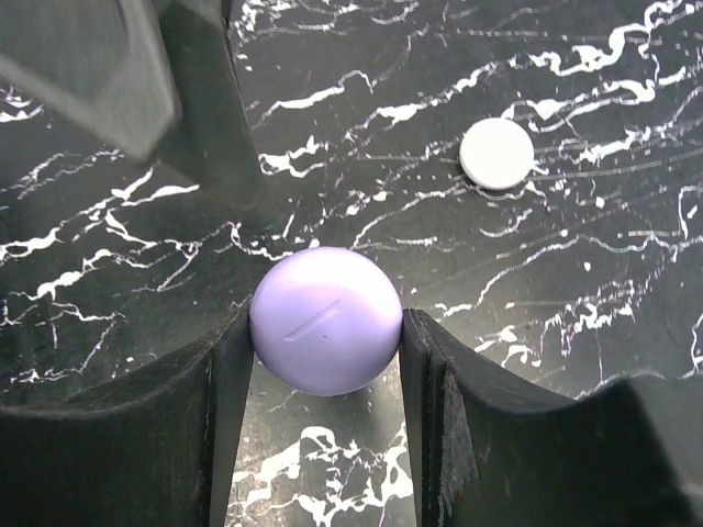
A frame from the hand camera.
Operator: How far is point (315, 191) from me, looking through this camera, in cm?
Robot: Approximately 30.0 centimeters.
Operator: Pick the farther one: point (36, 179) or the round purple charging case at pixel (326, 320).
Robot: Point (36, 179).
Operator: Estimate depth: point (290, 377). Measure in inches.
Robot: Approximately 5.3 inches.
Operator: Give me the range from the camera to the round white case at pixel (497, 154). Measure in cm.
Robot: Approximately 29.3 centimeters.
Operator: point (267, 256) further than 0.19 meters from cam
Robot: Yes.
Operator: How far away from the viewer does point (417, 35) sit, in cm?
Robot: Approximately 33.4 centimeters.
